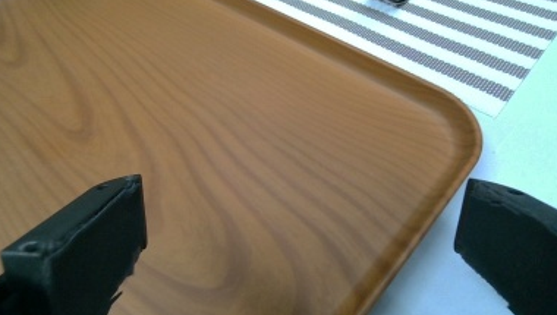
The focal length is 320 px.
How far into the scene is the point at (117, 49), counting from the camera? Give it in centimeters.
Approximately 22.1 cm.
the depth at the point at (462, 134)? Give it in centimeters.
Approximately 16.0 cm.
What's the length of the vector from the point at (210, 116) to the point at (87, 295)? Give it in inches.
Approximately 5.1 in.
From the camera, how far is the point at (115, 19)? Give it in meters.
Approximately 0.243 m.
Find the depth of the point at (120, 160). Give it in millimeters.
Approximately 167 mm.
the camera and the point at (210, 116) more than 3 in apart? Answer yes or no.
Yes.
